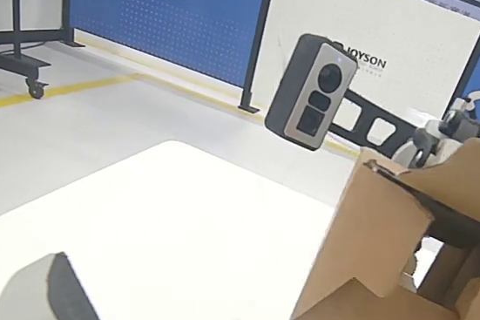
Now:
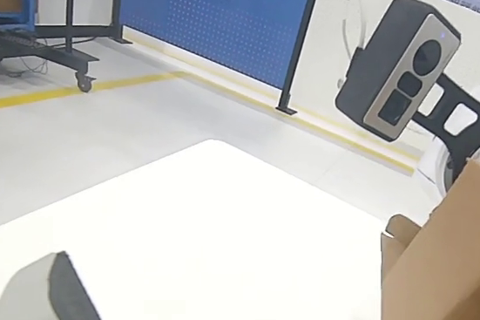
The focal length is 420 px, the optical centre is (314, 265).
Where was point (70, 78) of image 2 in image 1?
[20, 85]
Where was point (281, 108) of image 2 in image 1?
[243, 107]
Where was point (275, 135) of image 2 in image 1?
[238, 134]
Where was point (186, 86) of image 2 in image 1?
[144, 89]
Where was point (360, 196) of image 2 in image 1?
[327, 192]
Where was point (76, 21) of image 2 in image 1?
[23, 26]
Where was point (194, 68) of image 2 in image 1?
[151, 70]
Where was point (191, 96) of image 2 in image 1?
[149, 98]
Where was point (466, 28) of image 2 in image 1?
[423, 20]
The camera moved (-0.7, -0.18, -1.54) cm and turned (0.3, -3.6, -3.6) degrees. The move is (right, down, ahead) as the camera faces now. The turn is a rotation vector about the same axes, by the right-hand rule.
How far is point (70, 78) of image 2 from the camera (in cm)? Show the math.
Same point in image 1: (20, 85)
Lens distortion: too large to triangulate
Depth ≈ 239.0 cm
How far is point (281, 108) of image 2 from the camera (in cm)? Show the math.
Same point in image 1: (243, 107)
Lens distortion: small
With the camera's turn undone = (243, 107) rotated by (-0.3, 3.6, 3.6) degrees = (280, 107)
Parallax in x = 280 - 281 = -1 px, too small to triangulate
Depth ≈ 319.8 cm
